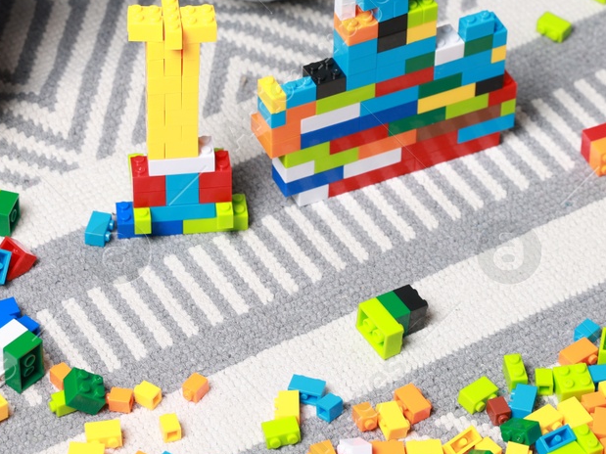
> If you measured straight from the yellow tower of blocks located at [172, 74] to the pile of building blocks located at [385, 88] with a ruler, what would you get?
Approximately 4 inches.
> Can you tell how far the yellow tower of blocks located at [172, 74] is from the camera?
Approximately 42 inches.
